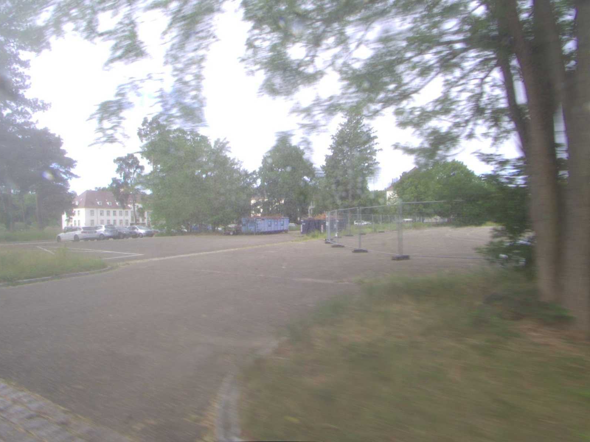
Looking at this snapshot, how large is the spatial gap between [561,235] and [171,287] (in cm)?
720

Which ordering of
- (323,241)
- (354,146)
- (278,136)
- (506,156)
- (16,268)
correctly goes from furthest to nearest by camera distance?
(323,241), (16,268), (506,156), (354,146), (278,136)

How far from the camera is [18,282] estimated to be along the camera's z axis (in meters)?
9.40

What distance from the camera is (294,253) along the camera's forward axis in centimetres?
1670

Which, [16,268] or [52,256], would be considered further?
[52,256]

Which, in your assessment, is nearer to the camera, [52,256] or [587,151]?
[587,151]

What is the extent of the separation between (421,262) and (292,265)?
427 centimetres

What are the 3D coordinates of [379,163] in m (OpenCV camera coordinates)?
(0.98, -0.64, 4.30)

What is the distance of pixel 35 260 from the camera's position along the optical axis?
10962 millimetres

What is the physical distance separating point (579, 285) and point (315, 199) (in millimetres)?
2754

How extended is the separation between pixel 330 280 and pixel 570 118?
6.52 m

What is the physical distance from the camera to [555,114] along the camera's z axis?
14.0 feet

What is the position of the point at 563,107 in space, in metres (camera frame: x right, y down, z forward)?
(2.68, -1.09, 3.82)

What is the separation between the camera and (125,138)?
11.7 feet

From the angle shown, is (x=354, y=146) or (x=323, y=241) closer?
(x=354, y=146)

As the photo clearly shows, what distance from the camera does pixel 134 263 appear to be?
13821mm

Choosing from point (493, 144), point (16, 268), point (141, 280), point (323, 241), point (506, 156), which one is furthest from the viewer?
point (323, 241)

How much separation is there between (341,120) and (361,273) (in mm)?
8483

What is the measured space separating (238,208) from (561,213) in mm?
36900

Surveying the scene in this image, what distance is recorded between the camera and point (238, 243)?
2417cm

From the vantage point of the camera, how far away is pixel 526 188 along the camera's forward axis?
5.08 m

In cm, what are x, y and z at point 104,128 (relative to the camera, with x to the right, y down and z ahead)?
(-184, -86, 342)

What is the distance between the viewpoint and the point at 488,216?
6.60 meters
